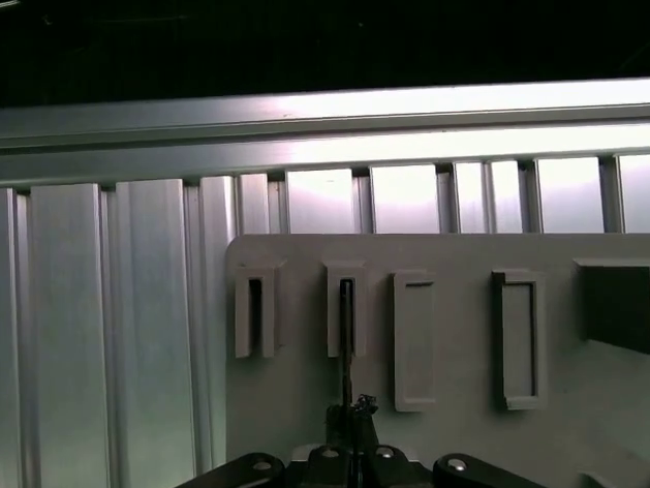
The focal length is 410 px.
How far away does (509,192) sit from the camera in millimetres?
195

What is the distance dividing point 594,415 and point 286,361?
0.142 meters

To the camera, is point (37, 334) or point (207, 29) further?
point (207, 29)

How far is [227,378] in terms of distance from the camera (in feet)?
0.598

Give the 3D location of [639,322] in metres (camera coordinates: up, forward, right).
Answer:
(-0.030, 0.155, 0.120)

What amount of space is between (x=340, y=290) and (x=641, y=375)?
145 mm

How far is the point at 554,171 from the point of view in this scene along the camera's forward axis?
0.196 meters

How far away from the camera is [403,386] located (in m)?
0.171

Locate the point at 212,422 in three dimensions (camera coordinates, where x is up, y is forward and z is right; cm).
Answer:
(-8.1, 18.4, -5.1)

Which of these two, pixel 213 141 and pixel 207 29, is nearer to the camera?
pixel 213 141

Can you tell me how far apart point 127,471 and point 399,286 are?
150 millimetres

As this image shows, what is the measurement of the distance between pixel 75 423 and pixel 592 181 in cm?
26.7

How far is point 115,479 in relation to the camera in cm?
18.3

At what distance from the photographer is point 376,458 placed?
0.108 meters

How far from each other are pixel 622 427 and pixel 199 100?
0.245m

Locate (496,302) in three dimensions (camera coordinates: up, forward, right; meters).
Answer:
(-0.026, 0.182, 0.076)

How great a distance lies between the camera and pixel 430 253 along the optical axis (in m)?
0.185

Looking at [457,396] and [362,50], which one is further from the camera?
[362,50]

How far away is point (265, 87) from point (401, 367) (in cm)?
76.9

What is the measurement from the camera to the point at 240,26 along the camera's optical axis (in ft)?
2.764

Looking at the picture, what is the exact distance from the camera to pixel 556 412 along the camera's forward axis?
183 millimetres
